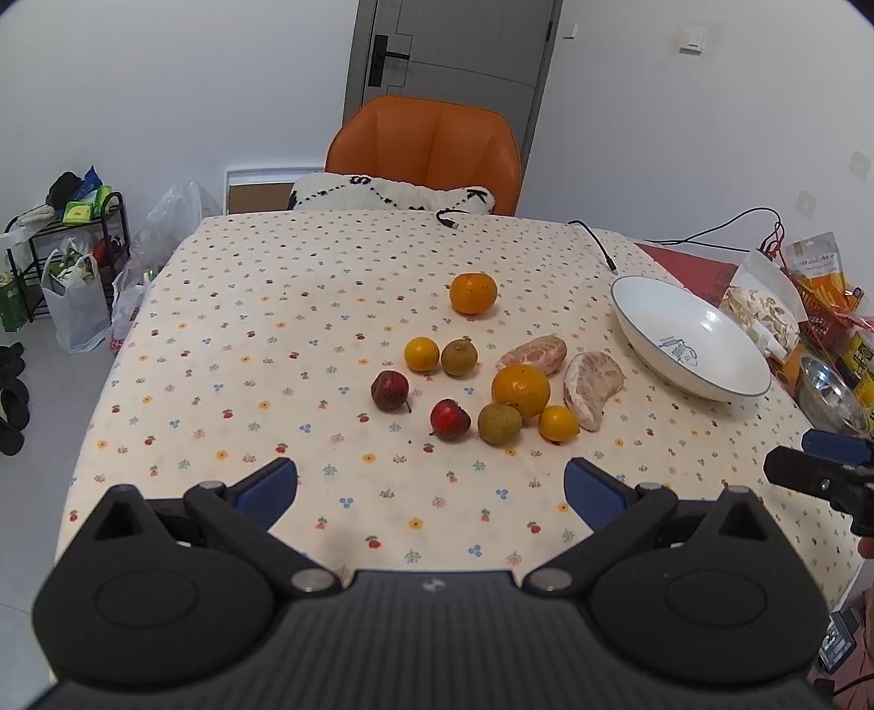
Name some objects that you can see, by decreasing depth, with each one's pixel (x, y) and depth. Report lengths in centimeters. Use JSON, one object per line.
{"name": "white plastic bag", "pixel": [179, 213], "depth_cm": 124.0}
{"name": "white plastic bag", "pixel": [128, 296], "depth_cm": 115.8}
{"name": "orange leather chair", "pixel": [431, 144], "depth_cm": 92.4}
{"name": "white bowl", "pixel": [685, 339], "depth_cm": 40.5}
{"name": "orange fruit", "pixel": [473, 293], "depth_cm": 35.0}
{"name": "orange fruit", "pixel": [421, 354], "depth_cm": 28.9}
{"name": "orange fruit", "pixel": [524, 388], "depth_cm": 25.9}
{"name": "orange fruit", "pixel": [556, 423], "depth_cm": 25.6}
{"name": "red cherry", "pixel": [448, 421], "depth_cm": 24.3}

